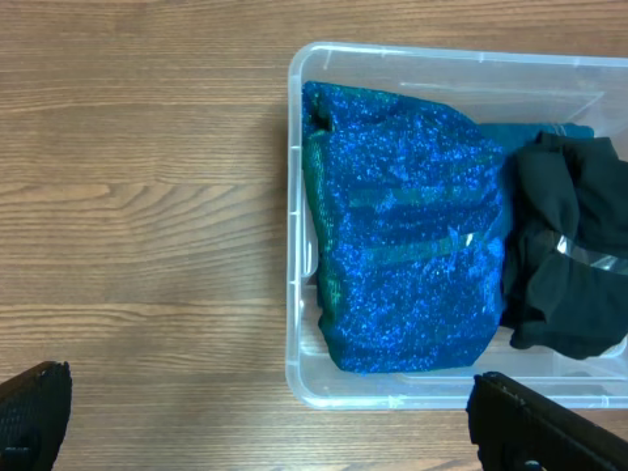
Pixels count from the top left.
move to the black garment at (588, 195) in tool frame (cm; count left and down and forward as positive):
[-25.9, 4.9, 25.6]
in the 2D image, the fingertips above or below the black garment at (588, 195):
below
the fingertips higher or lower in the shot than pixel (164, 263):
lower
